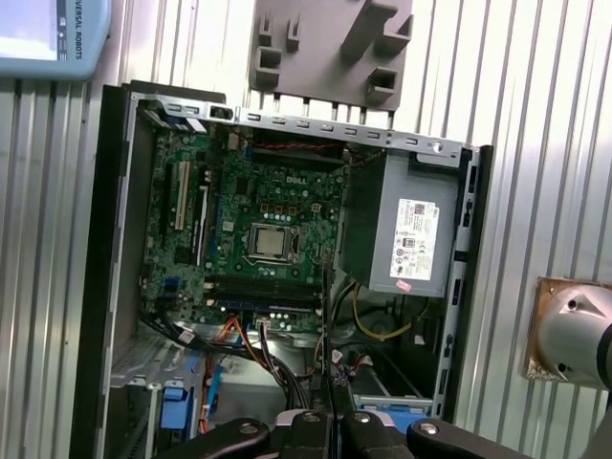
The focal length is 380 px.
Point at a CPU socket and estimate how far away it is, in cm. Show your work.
Position in the image: (273, 243)
Opposite edges: (249, 241), (298, 245)
Span in the image = sqrt((298 - 249)^2 + (245 - 241)^2) = 49 px
Real span ≈ 6.4 cm
Distance from the camera = focal length * real span / span in the image = 380 * 6.4 / 49 = 49.6 cm
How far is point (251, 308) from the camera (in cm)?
48.5
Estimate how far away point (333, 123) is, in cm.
34.3
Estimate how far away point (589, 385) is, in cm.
51.9
